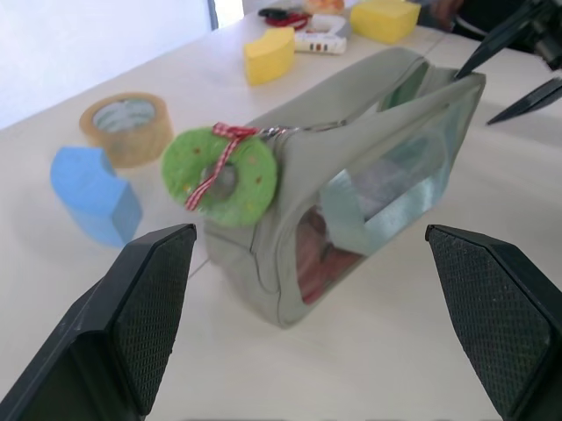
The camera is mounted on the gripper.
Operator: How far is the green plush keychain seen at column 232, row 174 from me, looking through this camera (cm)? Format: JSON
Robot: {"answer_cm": 20.8}
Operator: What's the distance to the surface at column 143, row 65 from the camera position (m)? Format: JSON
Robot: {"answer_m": 0.592}
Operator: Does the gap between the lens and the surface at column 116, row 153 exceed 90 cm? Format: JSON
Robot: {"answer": false}
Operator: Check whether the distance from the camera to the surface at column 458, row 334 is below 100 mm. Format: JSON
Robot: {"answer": true}
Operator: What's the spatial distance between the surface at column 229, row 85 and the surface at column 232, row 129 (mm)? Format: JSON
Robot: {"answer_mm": 379}
